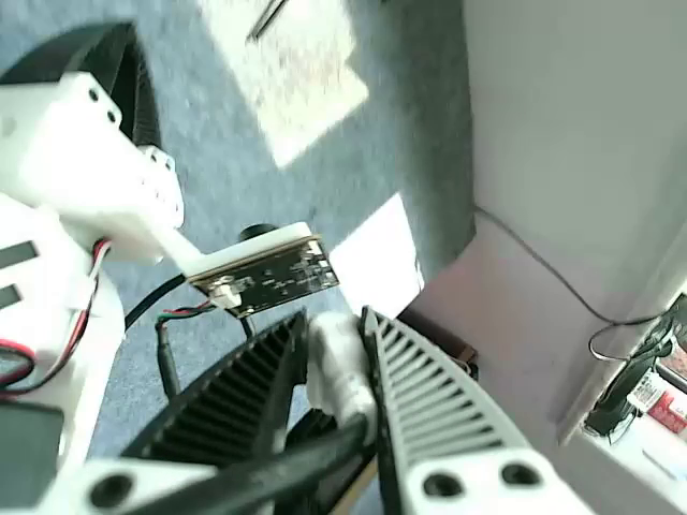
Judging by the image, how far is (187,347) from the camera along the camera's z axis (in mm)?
430

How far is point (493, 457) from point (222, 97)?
0.32 m

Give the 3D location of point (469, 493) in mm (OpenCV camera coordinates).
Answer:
(18, 34, 71)

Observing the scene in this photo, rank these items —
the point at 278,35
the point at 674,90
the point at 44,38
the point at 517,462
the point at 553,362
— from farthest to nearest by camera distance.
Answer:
1. the point at 553,362
2. the point at 674,90
3. the point at 278,35
4. the point at 44,38
5. the point at 517,462

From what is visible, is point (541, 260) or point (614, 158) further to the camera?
point (541, 260)

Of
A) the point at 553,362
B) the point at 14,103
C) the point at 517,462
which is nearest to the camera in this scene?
the point at 517,462

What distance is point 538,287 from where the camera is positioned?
2.377ft

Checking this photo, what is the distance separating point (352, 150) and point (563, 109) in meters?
0.23

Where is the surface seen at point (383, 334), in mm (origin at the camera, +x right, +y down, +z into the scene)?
(10, 18, 117)

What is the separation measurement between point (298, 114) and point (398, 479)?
37.2 cm

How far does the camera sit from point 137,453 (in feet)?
0.26

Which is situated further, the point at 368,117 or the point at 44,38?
the point at 368,117

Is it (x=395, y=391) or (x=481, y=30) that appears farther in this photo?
(x=481, y=30)

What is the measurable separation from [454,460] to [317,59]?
0.38m

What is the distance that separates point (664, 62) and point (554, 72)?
0.10 m

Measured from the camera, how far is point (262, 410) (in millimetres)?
93

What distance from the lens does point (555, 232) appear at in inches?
25.07

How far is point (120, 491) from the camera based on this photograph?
0.228 ft

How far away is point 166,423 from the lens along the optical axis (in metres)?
0.09

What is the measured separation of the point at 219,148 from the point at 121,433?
0.25 metres

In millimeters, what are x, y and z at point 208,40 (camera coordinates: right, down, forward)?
(-87, -142, 314)

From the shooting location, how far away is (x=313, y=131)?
17.08 inches

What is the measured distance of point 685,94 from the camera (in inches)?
17.20
